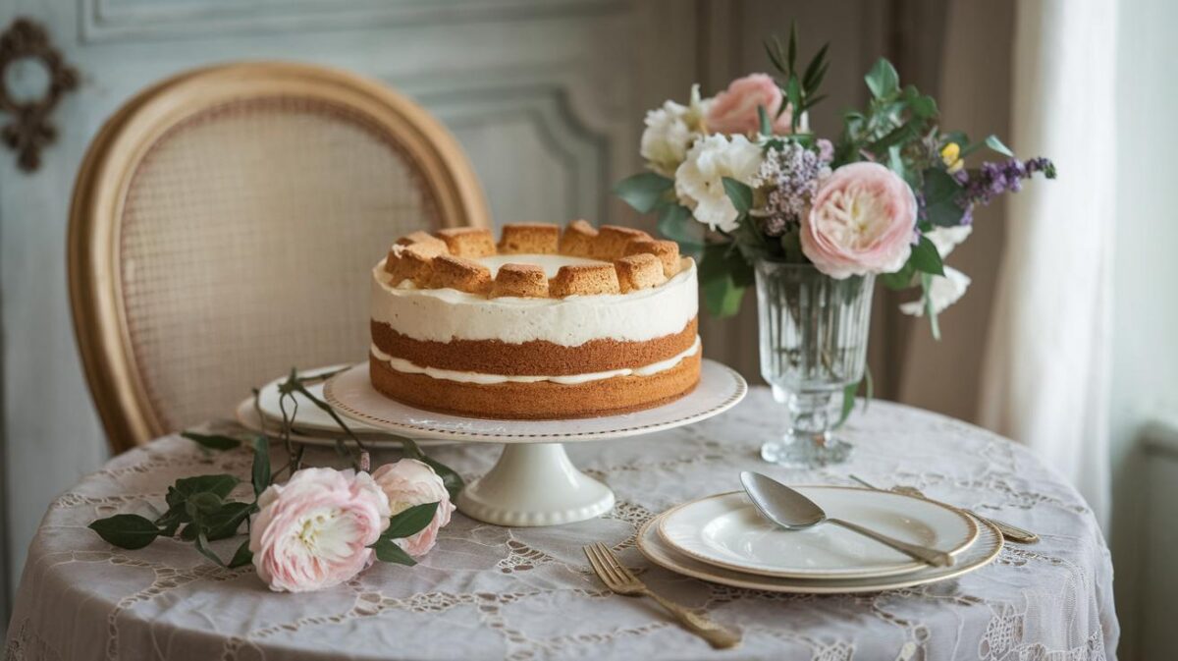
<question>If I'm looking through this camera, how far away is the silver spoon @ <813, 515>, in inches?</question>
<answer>50.8</answer>
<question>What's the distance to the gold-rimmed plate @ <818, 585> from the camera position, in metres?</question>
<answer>1.195</answer>
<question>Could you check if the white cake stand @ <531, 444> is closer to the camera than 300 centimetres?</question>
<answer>Yes.</answer>
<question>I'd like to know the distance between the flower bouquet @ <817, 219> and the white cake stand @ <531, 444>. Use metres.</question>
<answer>0.260</answer>
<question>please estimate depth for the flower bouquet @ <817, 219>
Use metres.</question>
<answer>1.394</answer>
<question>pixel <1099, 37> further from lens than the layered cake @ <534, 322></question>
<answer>Yes.</answer>
